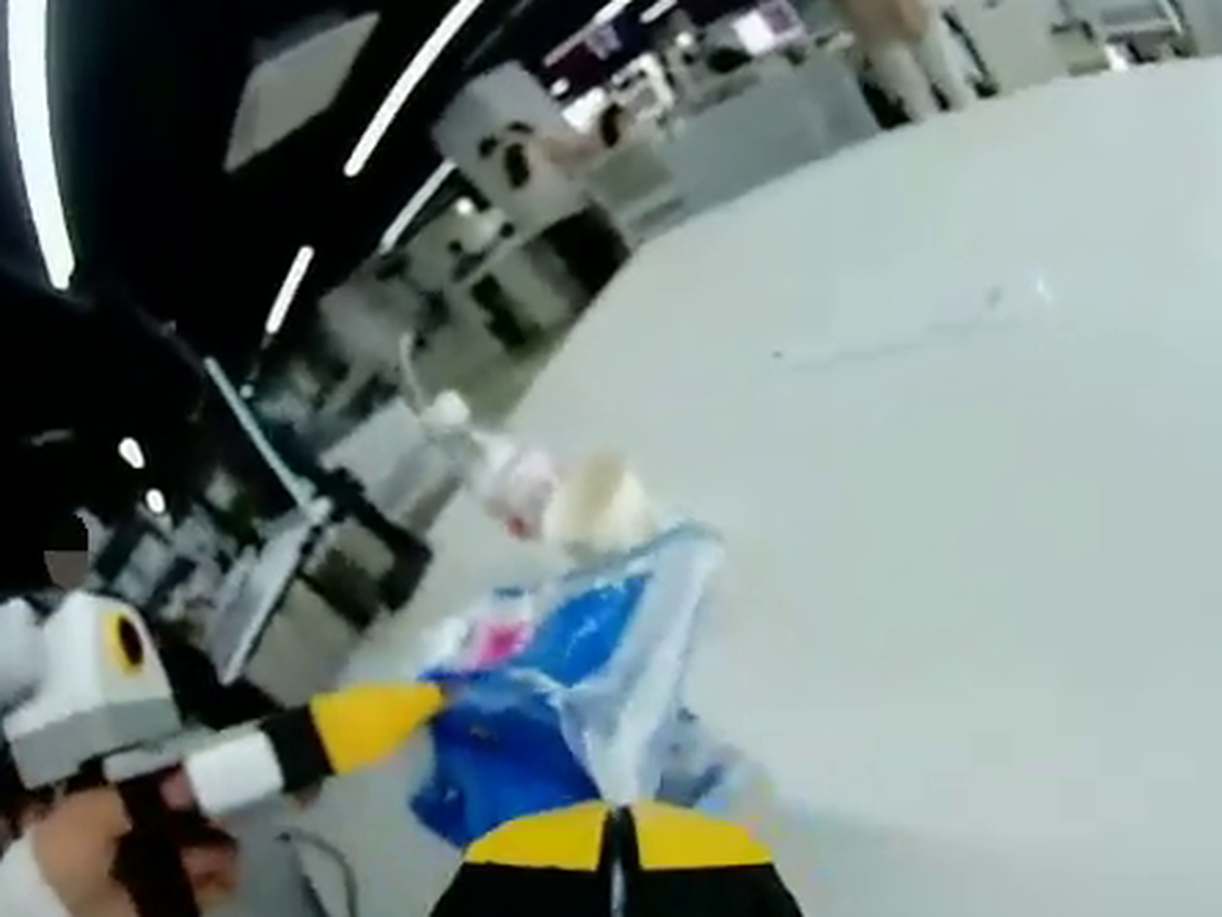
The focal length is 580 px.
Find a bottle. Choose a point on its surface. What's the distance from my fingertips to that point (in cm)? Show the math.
Where the fingertips would meet: pixel (651, 777), depth ~ 12.8 cm
Bottle: pixel (507, 475), depth ~ 37.8 cm
Forward = object depth - fingertip depth = 37.8 - 12.8 = 25.0 cm
Right of the fingertips ~ -7.4 cm
Down from the fingertips ~ -9.8 cm
Straight-line distance = sqrt(forward**2 + right**2 + down**2) = sqrt(25.0**2 + (-7.4)**2 + (-9.8)**2) = 27.9 cm
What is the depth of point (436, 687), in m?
0.196
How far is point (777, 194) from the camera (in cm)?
77.9
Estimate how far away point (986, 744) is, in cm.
18.5
